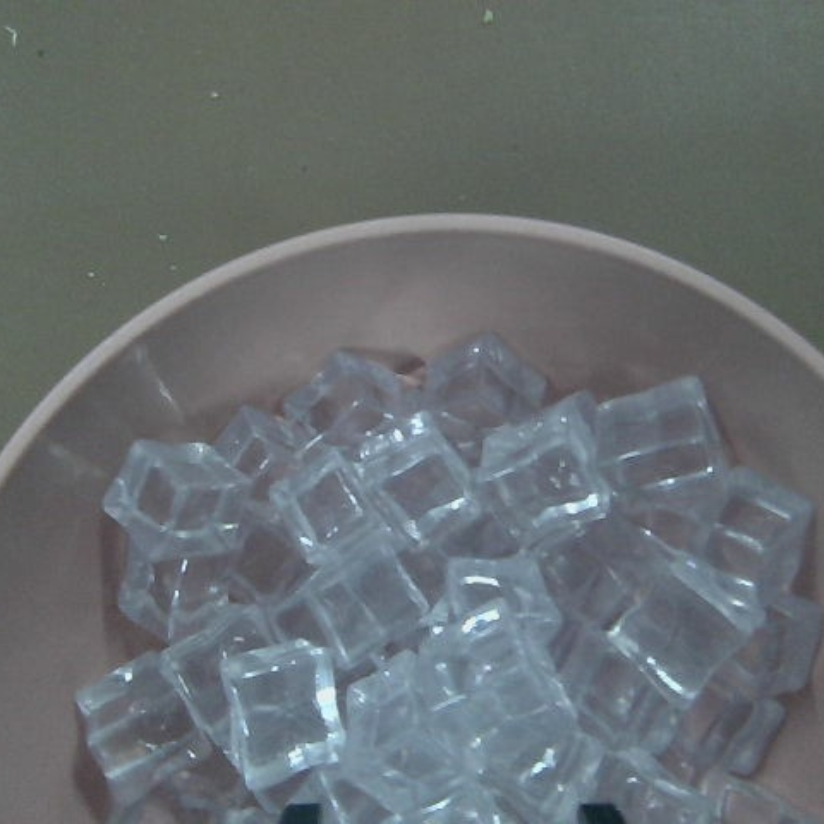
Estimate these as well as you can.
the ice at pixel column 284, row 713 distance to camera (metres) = 0.17
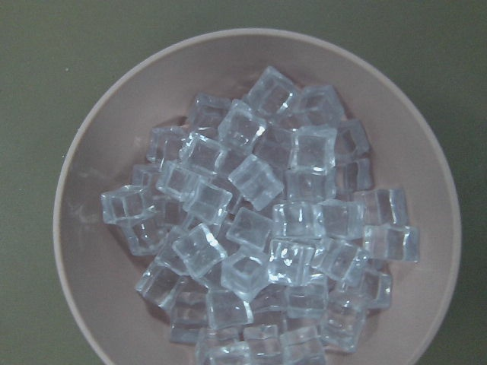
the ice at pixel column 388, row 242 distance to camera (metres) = 0.20
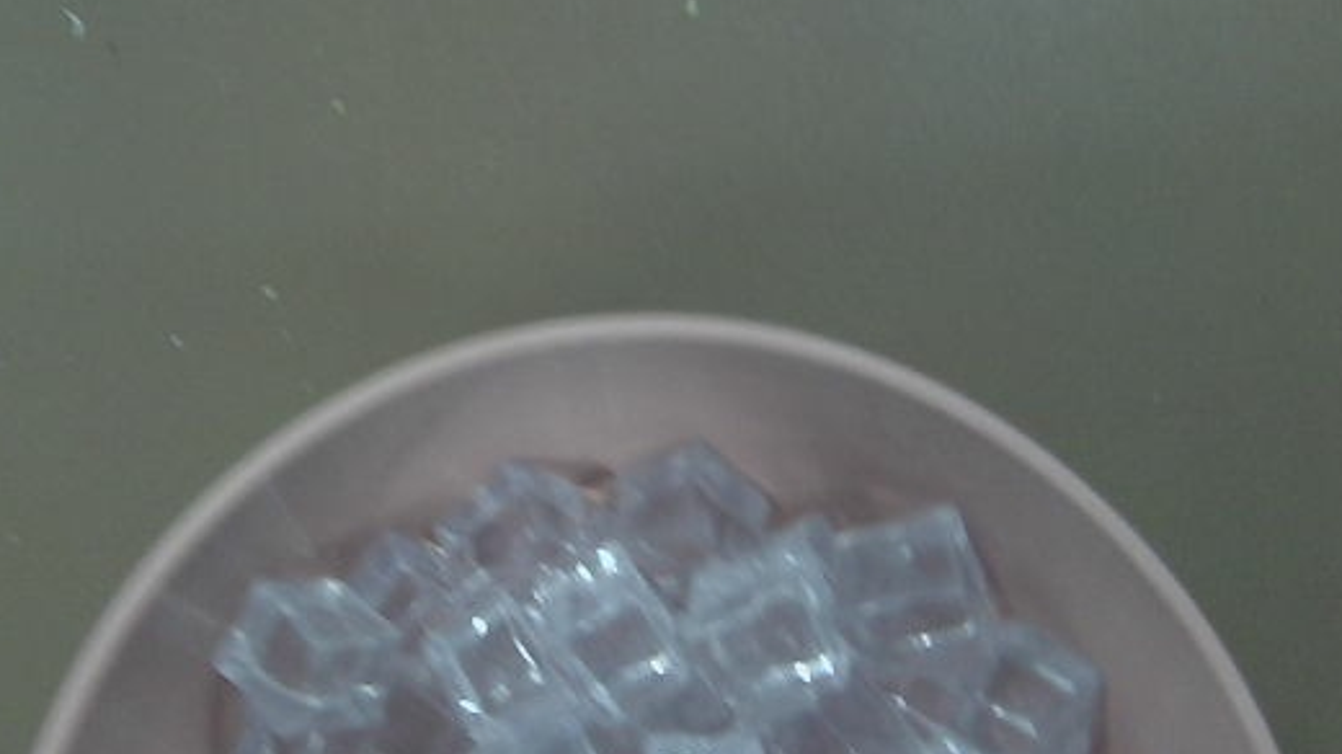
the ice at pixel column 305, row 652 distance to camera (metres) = 0.22
